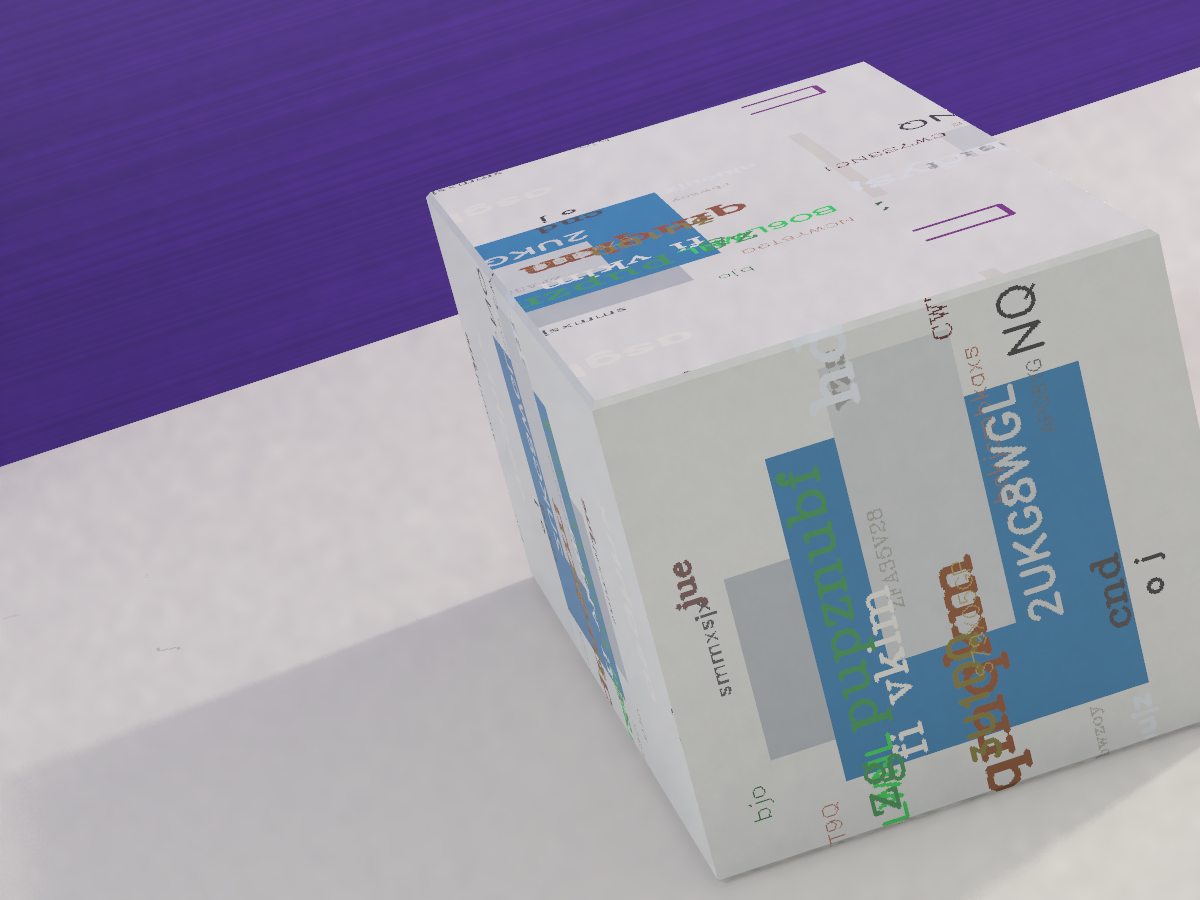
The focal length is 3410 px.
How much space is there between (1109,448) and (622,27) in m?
0.431

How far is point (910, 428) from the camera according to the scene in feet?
1.336

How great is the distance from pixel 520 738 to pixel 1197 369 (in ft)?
0.457

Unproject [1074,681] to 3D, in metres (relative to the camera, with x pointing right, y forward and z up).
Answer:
(0.058, 0.421, -0.029)

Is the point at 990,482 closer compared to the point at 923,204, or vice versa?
the point at 990,482

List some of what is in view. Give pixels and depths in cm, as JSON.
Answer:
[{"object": "box", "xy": [840, 454], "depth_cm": 40.6}]

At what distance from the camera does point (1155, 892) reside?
15.32 inches

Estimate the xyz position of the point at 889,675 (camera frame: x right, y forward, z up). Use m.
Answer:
(0.035, 0.415, -0.027)

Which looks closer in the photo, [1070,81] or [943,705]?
[943,705]

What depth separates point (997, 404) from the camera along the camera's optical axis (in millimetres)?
409

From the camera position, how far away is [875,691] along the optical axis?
0.416m

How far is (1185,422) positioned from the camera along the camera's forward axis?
0.414 m

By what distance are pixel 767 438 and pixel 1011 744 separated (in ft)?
0.170

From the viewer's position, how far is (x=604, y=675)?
1.559ft

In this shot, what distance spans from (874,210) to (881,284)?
3.3cm

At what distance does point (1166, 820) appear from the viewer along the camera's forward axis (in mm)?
405

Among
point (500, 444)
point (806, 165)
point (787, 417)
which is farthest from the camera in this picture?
point (500, 444)

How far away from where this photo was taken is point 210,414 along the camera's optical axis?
66.6cm
